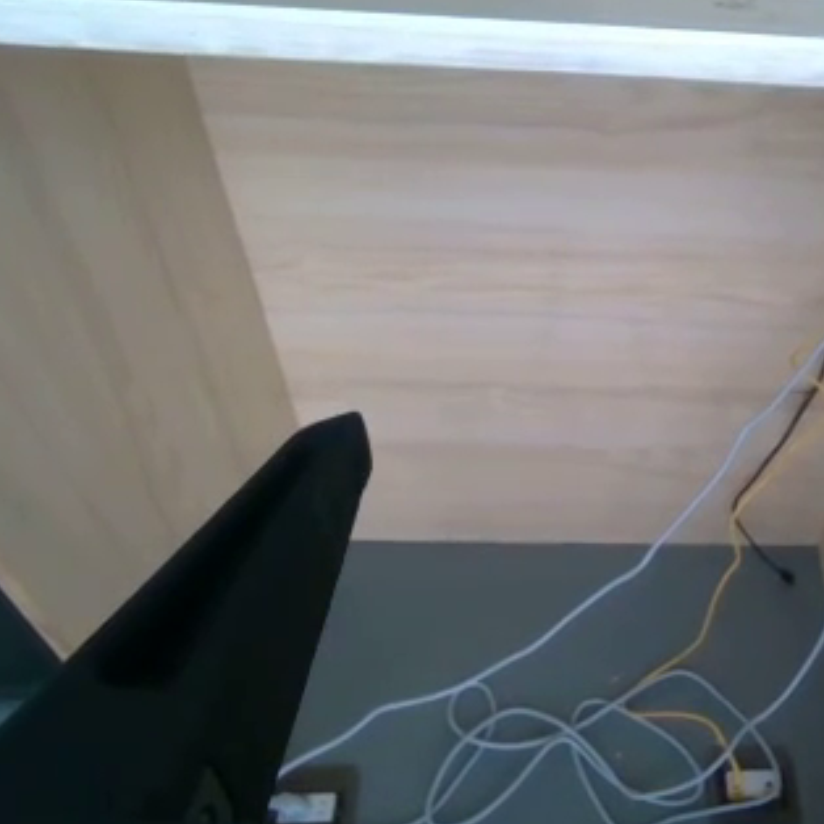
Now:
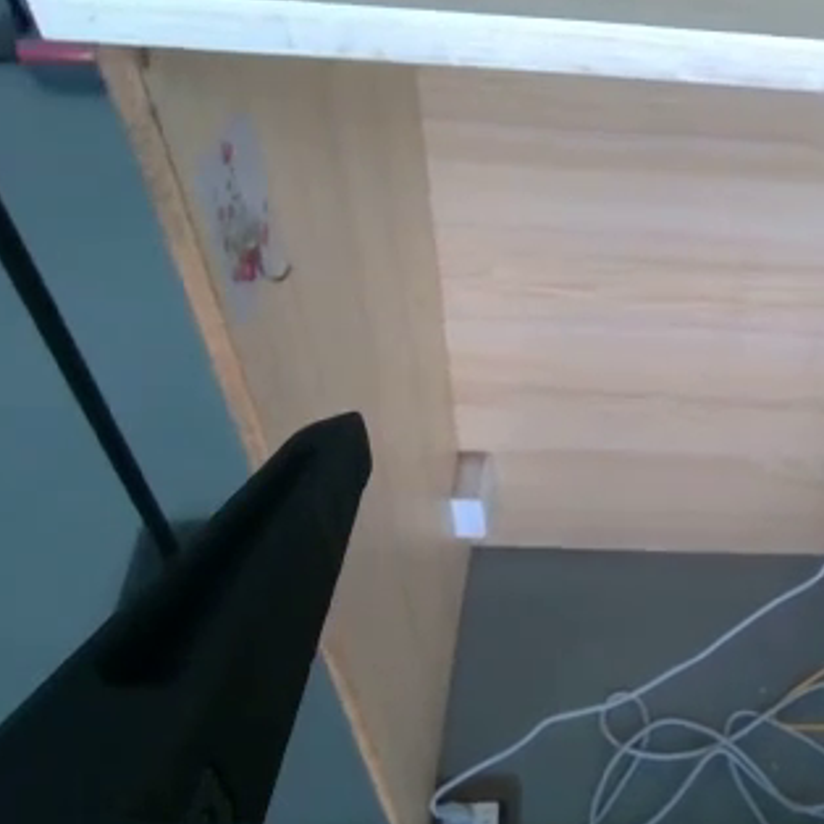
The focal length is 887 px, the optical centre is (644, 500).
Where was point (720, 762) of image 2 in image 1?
[562, 750]
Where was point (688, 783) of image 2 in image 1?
[527, 772]
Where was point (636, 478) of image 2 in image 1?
[488, 470]
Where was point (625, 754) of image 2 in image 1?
[468, 744]
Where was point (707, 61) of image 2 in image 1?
[85, 19]
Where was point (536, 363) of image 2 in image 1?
[363, 354]
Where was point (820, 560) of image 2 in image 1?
[687, 550]
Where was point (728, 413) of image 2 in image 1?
[566, 402]
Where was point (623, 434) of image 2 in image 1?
[465, 425]
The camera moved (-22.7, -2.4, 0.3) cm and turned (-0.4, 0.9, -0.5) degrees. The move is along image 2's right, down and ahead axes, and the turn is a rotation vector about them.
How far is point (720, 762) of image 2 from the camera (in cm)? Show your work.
Same point in image 1: (562, 750)
Lens distortion: small
With the camera's turn undone = (562, 750) rotated by (0.4, -0.9, 0.5) degrees = (546, 743)
Disparity in x = 546 - 720 = -174 px
Pixels from centre = 546 - 644 = -98 px
Depth = (focal length * move right - pixels from centre * move ahead) / disparity = (887 * (-22.7) - (-98) * 0.3) / (-174) = (-20134.9 - (-29.4)) / (-174) = -20105.5 / (-174) = 115.5 cm
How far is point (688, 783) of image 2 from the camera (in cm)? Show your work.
Same point in image 1: (527, 772)
Lens distortion: small
With the camera's turn undone = (527, 772) rotated by (0.4, -0.9, 0.5) degrees = (511, 765)
Disparity in x = 511 - 688 = -177 px
Pixels from centre = 511 - 644 = -133 px
Depth = (focal length * move right - pixels from centre * move ahead) / disparity = (887 * (-22.7) - (-133) * 0.3) / (-177) = (-20134.9 - (-39.9)) / (-177) = -20095 / (-177) = 113.5 cm
